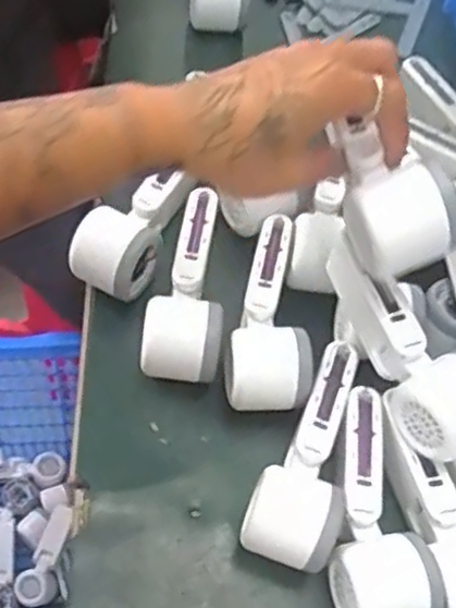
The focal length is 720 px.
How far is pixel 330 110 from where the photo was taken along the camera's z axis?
0.427 metres

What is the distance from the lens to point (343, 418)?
0.493 m

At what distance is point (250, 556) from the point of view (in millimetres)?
471

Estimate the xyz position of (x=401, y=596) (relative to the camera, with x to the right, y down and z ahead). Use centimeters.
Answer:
(10.5, 17.7, 41.9)

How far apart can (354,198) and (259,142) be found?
74 mm

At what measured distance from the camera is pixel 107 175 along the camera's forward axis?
16.16 inches

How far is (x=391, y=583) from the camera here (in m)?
0.425

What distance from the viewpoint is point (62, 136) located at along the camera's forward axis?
1.268ft

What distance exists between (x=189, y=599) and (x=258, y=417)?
0.458ft

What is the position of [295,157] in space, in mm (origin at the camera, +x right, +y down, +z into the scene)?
(36, -78, 431)

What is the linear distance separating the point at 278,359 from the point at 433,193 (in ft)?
0.462

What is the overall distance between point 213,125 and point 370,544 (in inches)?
10.44

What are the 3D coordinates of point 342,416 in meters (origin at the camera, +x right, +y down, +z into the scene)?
(0.078, 0.079, 0.494)

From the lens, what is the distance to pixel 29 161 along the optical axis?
38.2 centimetres

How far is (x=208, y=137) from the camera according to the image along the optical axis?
1.349ft

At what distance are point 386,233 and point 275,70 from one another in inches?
4.39

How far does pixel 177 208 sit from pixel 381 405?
0.765 feet

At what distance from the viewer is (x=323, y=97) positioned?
0.424 m
